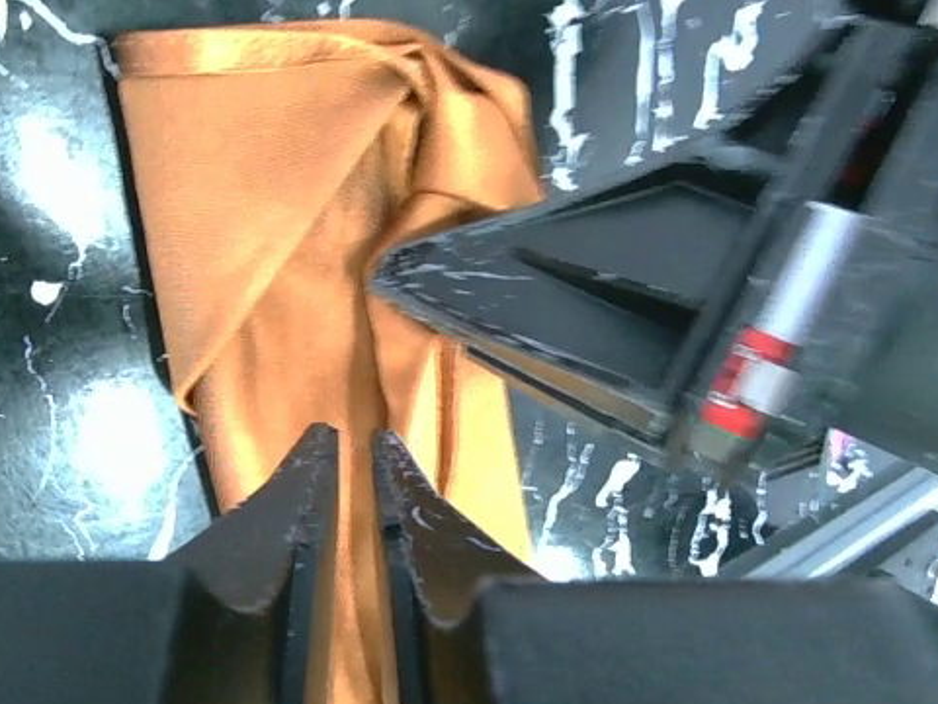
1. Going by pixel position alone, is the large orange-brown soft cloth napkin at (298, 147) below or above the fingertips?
The large orange-brown soft cloth napkin at (298, 147) appears above the fingertips in the image.
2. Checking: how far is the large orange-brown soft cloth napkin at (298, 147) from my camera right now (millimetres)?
Estimated at 178 millimeters.
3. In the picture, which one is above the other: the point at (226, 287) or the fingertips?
The point at (226, 287) appears above the fingertips in the picture.
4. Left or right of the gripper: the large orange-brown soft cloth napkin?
The large orange-brown soft cloth napkin? left.
